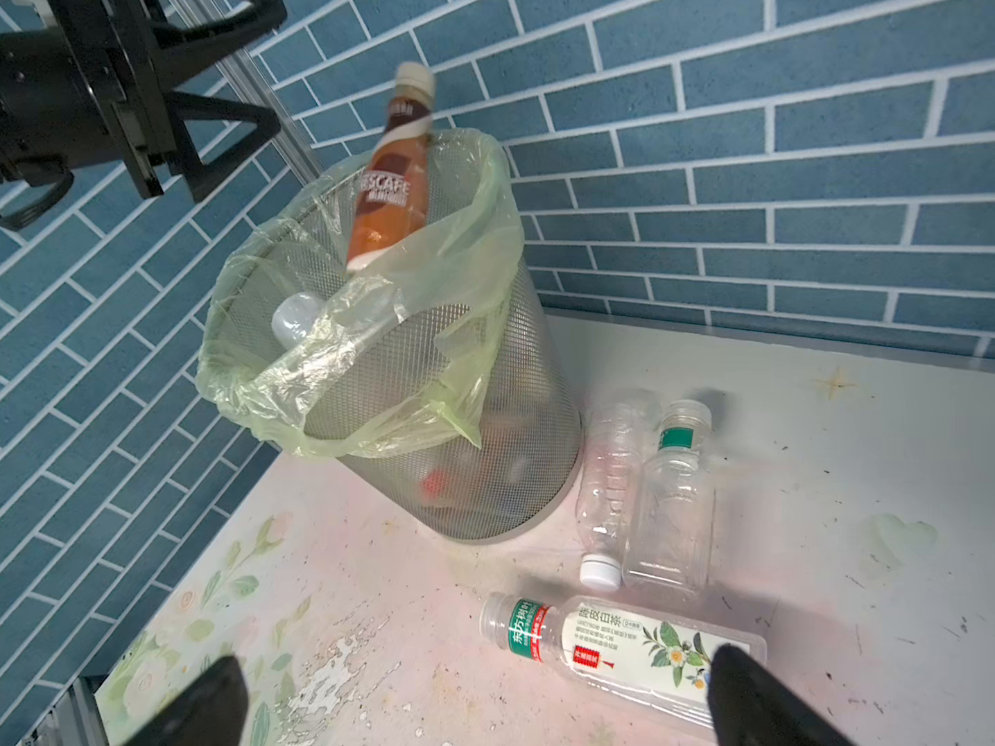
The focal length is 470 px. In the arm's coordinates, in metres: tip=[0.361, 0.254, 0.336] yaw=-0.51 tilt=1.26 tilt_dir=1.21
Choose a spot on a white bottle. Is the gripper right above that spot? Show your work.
White bottle: at (624, 417)
Where the gripper would land: below the picture
Error right in the picture: about 0.038 m
Error up in the picture: about 0.307 m
Picture right, in the arm's axes = (cos(yaw), sin(yaw)) = (cos(-0.51), sin(-0.51)) = (0.873, -0.488)
Picture up, in the arm's axes = (-sin(yaw), cos(yaw)) = (0.488, 0.873)
Move = error right * picture right + error up * picture up = 0.038 * (0.873, -0.488) + 0.307 * (0.488, 0.873) = (0.183, 0.249) m
Target = tip + move = (0.361, 0.254) + (0.183, 0.249) = (0.544, 0.503) m
Length of the move = sqrt(0.183^2 + 0.249^2) = 0.309 m
Lined up (within 0.02 m)? 0.309 >= 0.02, so no
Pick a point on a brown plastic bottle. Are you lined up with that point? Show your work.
Brown plastic bottle: at (393, 184)
Where the gripper would land: below the picture
Error right in the picture: about -0.063 m
Error up in the picture: about 0.312 m
Picture right, in the arm's axes = (cos(yaw), sin(yaw)) = (cos(-0.51), sin(-0.51)) = (0.873, -0.488)
Picture up, in the arm's axes = (-sin(yaw), cos(yaw)) = (0.488, 0.873)
Move = error right * picture right + error up * picture up = -0.063 * (0.873, -0.488) + 0.312 * (0.488, 0.873) = (0.097, 0.303) m
Target = tip + move = (0.361, 0.254) + (0.097, 0.303) = (0.458, 0.557) m
Length of the move = sqrt(0.097^2 + 0.303^2) = 0.318 m
Lined up (within 0.02 m)? 0.318 >= 0.02, so no
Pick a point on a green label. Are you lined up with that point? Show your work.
Green label: at (527, 617)
Where the gripper would land: below the picture
Error right in the picture: about -0.074 m
Error up in the picture: about 0.117 m
Picture right, in the arm's axes = (cos(yaw), sin(yaw)) = (cos(-0.51), sin(-0.51)) = (0.873, -0.488)
Picture up, in the arm's axes = (-sin(yaw), cos(yaw)) = (0.488, 0.873)
Move = error right * picture right + error up * picture up = -0.074 * (0.873, -0.488) + 0.117 * (0.488, 0.873) = (-0.008, 0.138) m
Target = tip + move = (0.361, 0.254) + (-0.008, 0.138) = (0.353, 0.392) m
Length of the move = sqrt((-0.008)^2 + 0.138^2) = 0.138 m
Lined up (within 0.02 m)? 0.138 >= 0.02, so no
